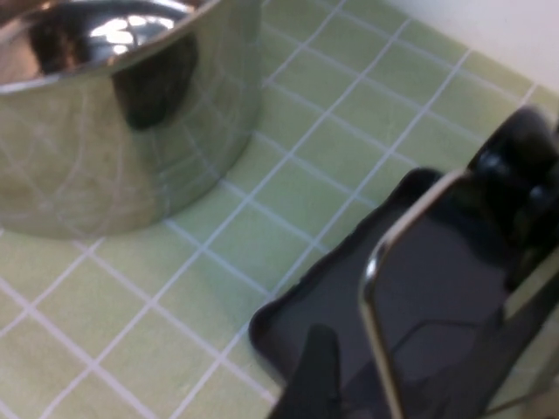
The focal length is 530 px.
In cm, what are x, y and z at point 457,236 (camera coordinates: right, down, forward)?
(10.3, 0.9, 30.7)

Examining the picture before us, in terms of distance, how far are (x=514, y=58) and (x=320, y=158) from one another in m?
0.15

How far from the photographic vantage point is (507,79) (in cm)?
36.8

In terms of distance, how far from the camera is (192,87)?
234 millimetres

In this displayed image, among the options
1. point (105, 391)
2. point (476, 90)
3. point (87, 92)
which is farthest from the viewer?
point (476, 90)

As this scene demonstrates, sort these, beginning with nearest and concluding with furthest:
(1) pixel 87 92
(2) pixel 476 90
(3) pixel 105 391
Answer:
(1) pixel 87 92 → (3) pixel 105 391 → (2) pixel 476 90

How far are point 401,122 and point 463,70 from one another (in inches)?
2.61

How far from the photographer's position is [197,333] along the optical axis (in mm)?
277

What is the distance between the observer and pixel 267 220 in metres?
0.32

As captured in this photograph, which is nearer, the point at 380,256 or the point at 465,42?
the point at 380,256

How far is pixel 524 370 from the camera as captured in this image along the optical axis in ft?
0.89

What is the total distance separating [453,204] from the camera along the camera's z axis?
1.037 feet

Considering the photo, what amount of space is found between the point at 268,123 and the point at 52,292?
0.545ft

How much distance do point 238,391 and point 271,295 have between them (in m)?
0.05

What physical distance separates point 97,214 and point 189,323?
0.247 ft

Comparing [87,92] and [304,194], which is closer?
[87,92]

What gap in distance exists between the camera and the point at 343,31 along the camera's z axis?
389mm

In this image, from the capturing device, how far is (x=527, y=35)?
347mm

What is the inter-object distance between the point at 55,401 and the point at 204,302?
3.37 inches

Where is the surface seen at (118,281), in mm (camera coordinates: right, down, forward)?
(-88, 33, 293)

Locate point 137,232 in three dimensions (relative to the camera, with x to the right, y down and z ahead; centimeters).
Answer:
(-8.2, 0.7, 30.9)

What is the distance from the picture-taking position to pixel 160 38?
193mm

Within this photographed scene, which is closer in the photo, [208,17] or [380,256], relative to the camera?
[208,17]
